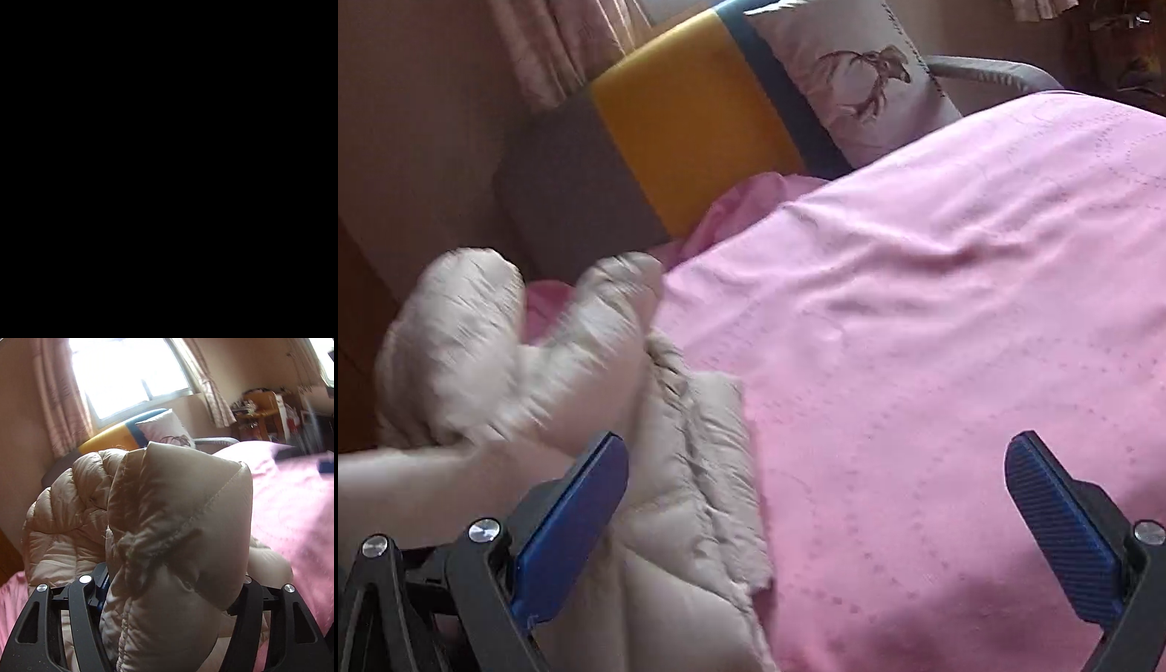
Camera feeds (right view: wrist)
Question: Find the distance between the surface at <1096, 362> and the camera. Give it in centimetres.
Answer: 19.4 cm.

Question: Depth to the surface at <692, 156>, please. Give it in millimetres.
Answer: 1053 mm.

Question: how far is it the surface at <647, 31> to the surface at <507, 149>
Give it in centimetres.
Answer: 56.1 cm.

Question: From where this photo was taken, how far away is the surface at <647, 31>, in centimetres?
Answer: 111.9 cm.

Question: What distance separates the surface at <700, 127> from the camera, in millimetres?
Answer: 1030 mm.

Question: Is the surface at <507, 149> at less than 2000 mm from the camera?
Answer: Yes.

